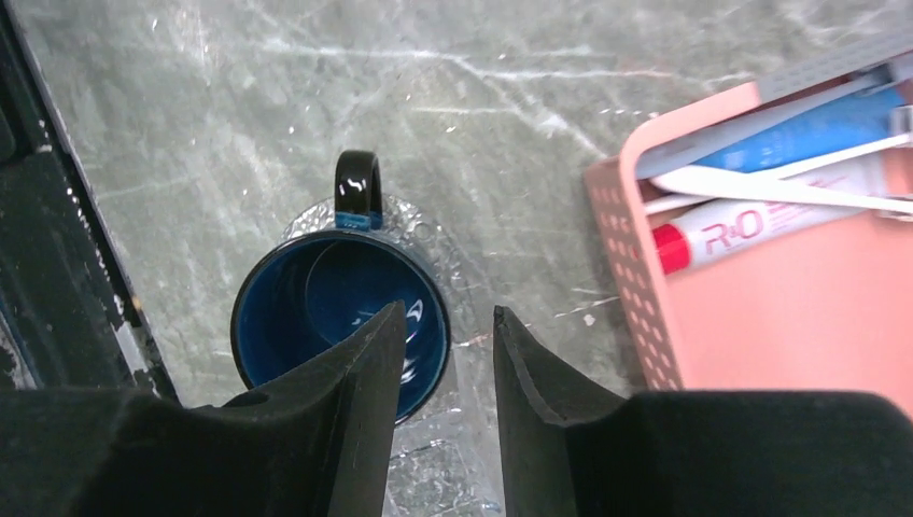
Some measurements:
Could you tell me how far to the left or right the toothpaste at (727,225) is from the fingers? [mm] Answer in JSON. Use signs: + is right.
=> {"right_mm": 148}
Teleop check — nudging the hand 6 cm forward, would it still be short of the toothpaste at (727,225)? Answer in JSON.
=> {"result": true}
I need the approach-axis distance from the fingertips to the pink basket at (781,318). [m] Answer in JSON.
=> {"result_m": 0.079}
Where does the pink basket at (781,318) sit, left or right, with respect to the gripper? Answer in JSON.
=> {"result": "right"}
